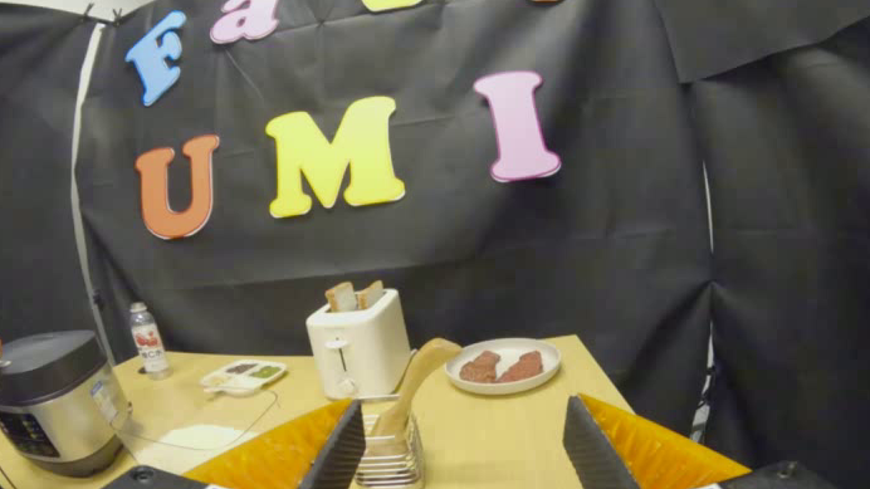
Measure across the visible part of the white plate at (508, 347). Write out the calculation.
Physical span ~ 20.4 cm
Opposite edges: (447, 373), (560, 359)
Span in the image = sqrt((560 - 447)**2 + (373 - 359)**2) = 114 px
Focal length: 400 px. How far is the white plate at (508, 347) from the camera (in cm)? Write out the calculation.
Distance from the camera = focal length * physical span / span in the image = 400 * 20.4 / 114 = 71.6 cm
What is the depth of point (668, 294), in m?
0.907
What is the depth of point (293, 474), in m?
0.089
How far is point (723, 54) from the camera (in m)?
0.703
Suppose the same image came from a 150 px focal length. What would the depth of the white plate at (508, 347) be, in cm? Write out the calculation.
Distance from the camera = focal length * physical span / span in the image = 150 * 20.4 / 114 = 26.8 cm
